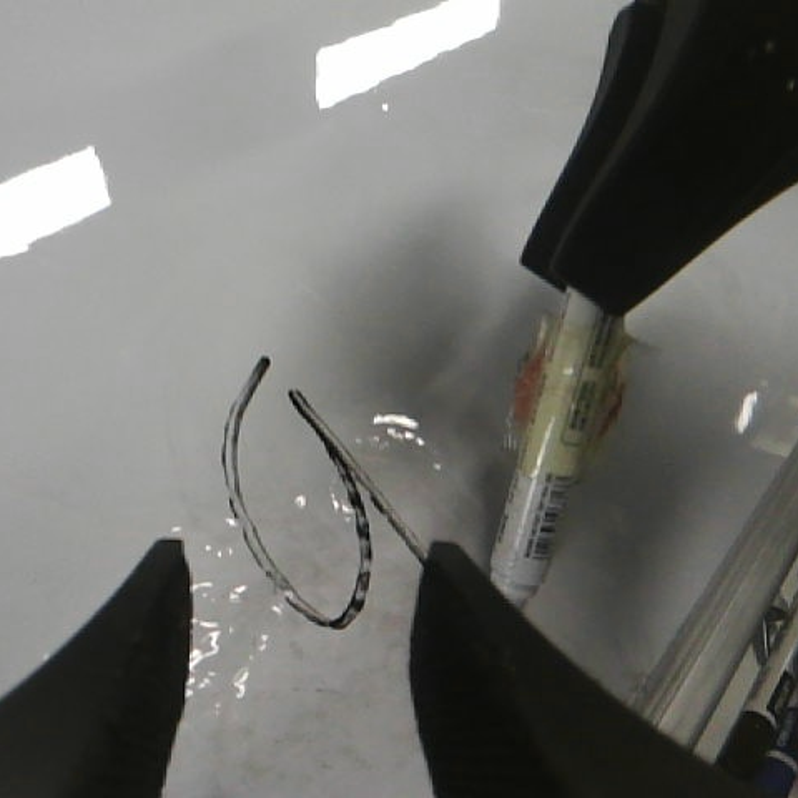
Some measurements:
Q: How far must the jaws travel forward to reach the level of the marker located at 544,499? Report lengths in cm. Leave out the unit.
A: 8.2
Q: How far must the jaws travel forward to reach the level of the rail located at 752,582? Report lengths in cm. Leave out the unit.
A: 14.5
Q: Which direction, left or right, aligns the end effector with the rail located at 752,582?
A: right
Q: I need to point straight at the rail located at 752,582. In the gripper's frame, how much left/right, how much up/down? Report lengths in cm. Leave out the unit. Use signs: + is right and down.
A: 16.0, 10.1
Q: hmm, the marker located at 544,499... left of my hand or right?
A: right
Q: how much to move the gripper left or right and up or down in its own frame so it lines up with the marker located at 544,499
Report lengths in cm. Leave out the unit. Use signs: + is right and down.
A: 6.1, 3.1
